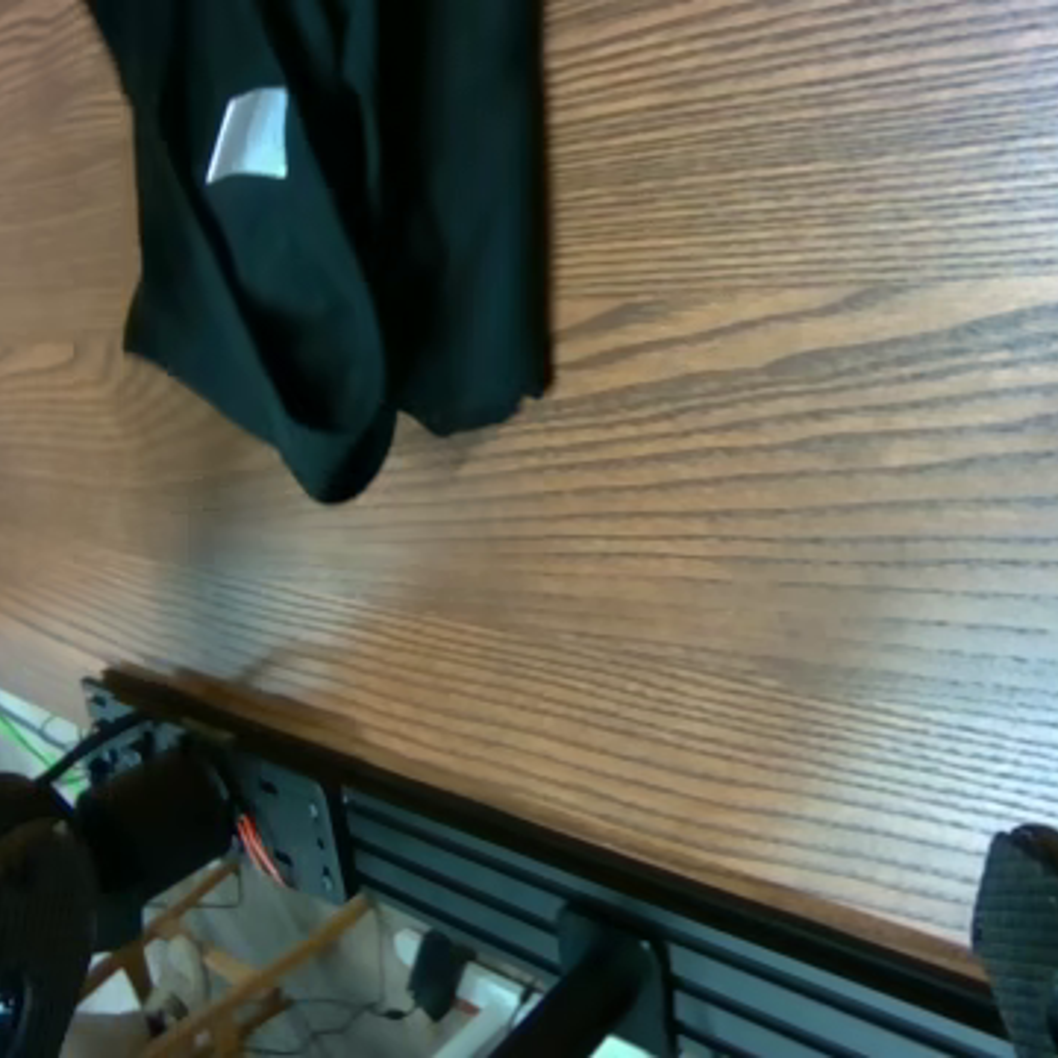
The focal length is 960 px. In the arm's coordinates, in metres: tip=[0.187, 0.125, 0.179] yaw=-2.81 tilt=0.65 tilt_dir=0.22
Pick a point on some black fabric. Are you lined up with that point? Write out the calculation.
Black fabric: at (345, 280)
Going straight down, the gripper lands at: (999, 449)
Error right in the image ≈ -0.203 m
Error up in the image ≈ 0.030 m
Image right, in the arm's axes = (cos(yaw), sin(yaw)) = (cos(-2.81), sin(-2.81)) = (-0.946, -0.326)
Image up, in the arm's axes = (-sin(yaw), cos(yaw)) = (0.326, -0.946)
Move = error right × image right + error up × image up = -0.203 × (-0.946, -0.326) + 0.030 × (0.326, -0.946) = (0.202, 0.038) m
Goal = tip + move = (0.187, 0.125) + (0.202, 0.038) = (0.389, 0.163) m
Distance to move = √(0.202² + 0.038²) = 0.206 m
Lined up (within 0.02 m)? 0.206 ≥ 0.02, so no
